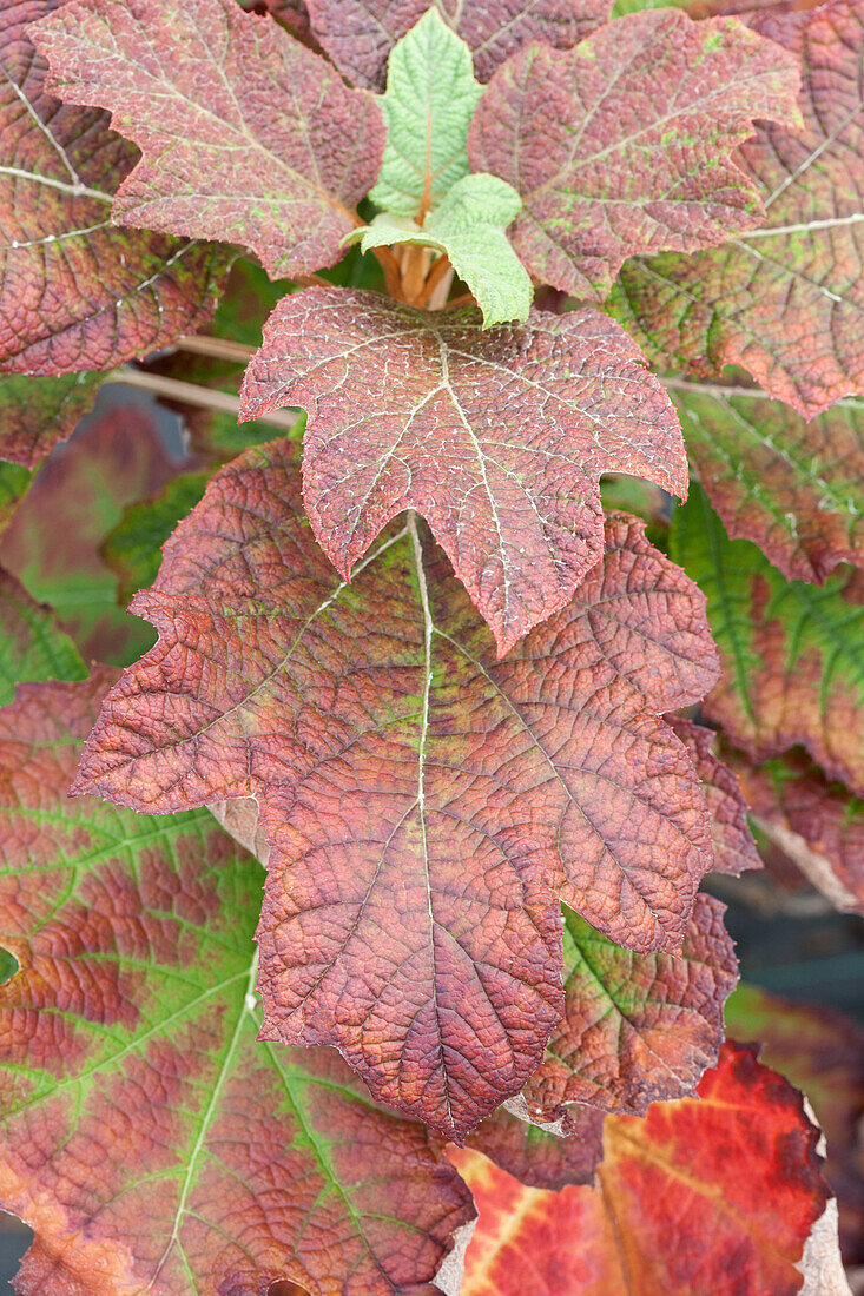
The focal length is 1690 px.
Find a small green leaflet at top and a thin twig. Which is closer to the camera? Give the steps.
Small green leaflet at top: at (424, 118), depth ≈ 38.5 cm
Thin twig: at (197, 396), depth ≈ 47.6 cm
Depths: 38.5 < 47.6
Answer: small green leaflet at top
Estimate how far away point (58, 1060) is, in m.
0.37
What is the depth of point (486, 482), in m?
0.32
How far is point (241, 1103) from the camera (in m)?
0.38
